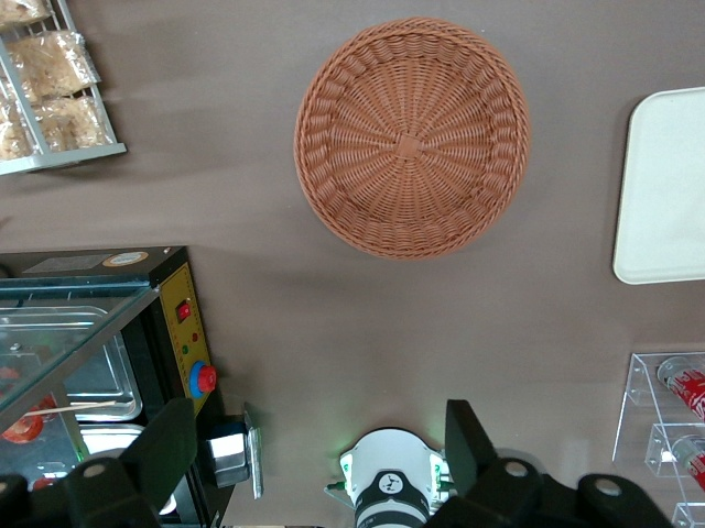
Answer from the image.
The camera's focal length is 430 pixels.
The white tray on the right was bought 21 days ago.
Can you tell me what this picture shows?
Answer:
A grey surface seen from above holds a round woven basket, a white tray, a black appliance with a glass front, a rack of bagged items and a clear stand with red cans, with a white robot part and black gripper fingers at the bottom.
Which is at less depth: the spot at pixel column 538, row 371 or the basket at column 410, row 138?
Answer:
the basket at column 410, row 138
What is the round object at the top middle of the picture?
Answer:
A woven wicker basket
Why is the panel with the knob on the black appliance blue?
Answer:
It isn't blue; the panel is yellow.
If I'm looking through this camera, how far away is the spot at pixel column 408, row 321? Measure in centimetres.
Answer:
about 68.6 centimeters
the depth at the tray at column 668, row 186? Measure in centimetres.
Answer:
about 58.1 centimeters
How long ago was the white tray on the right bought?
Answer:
21 days ago
